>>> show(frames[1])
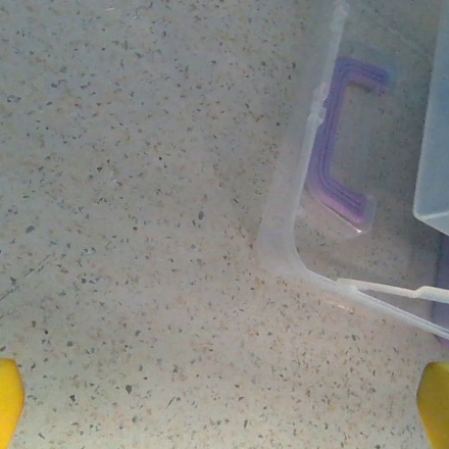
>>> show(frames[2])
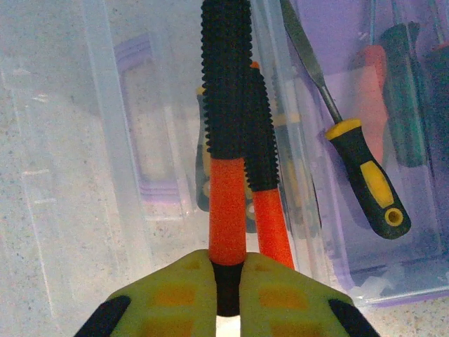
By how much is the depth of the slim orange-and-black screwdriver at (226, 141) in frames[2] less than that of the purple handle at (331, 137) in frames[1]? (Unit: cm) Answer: 22.0 cm
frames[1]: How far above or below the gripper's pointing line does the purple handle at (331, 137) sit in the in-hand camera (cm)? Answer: Up: 0.6 cm
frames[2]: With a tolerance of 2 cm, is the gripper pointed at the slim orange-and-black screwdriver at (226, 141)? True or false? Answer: False
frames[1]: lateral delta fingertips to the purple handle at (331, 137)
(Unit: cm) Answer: Right: 8.1 cm
